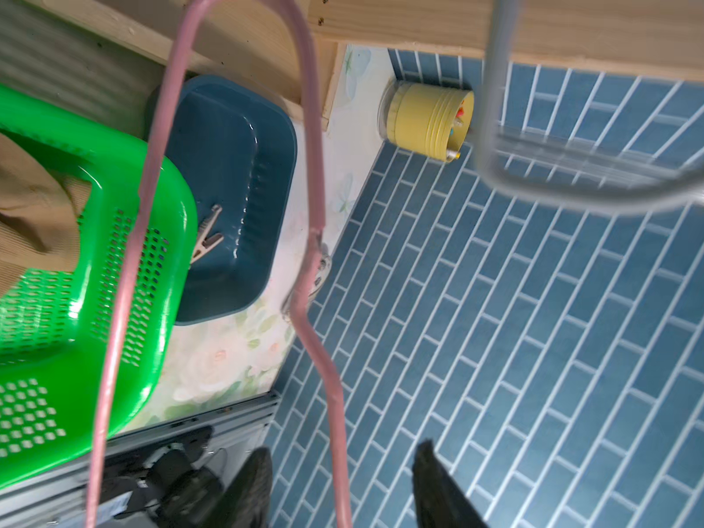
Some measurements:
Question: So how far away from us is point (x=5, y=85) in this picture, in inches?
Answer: About 8.1 inches

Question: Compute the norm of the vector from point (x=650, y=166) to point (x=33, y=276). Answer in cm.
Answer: About 86.9 centimeters

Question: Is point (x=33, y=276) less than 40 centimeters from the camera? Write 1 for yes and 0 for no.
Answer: 1

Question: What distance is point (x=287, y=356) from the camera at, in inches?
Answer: About 29.8 inches

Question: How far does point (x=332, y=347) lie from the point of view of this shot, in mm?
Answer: About 720 millimeters

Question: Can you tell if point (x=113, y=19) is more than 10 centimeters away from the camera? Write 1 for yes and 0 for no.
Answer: 1

